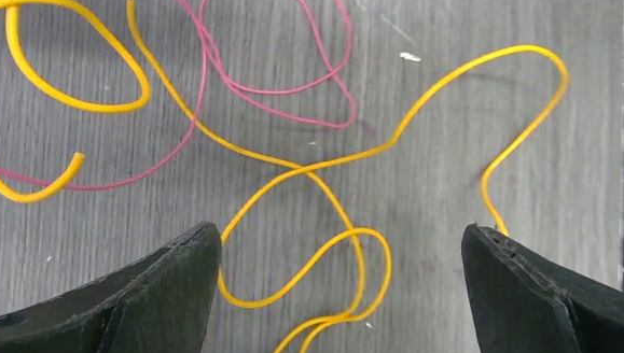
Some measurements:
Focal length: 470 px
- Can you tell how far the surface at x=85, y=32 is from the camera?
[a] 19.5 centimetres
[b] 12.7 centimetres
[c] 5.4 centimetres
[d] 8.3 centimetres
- a
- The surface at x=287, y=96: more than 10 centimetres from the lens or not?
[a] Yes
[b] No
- a
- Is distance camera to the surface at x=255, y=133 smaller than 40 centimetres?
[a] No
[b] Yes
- b
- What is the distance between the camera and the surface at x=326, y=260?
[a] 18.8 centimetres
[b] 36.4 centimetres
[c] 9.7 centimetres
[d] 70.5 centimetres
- a
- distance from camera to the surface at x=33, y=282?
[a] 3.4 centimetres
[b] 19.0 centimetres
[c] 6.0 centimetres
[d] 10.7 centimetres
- b
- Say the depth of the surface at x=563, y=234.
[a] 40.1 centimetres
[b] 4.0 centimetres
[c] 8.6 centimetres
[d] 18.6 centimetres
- d
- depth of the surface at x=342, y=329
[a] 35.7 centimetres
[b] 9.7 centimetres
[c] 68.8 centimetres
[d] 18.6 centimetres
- d
